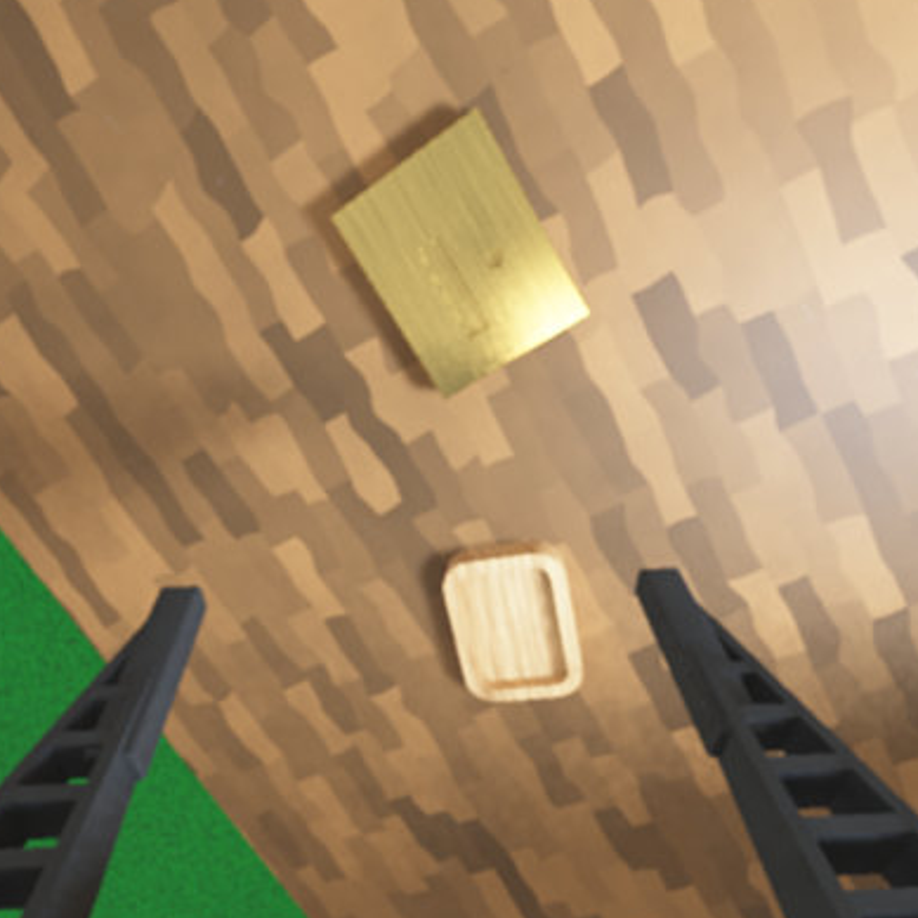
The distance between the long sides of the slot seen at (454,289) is 10 mm.
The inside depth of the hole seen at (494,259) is 4 mm.
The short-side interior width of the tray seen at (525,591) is 44 mm.
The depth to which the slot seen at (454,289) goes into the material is 3 mm.
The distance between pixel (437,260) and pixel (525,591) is 155 mm.
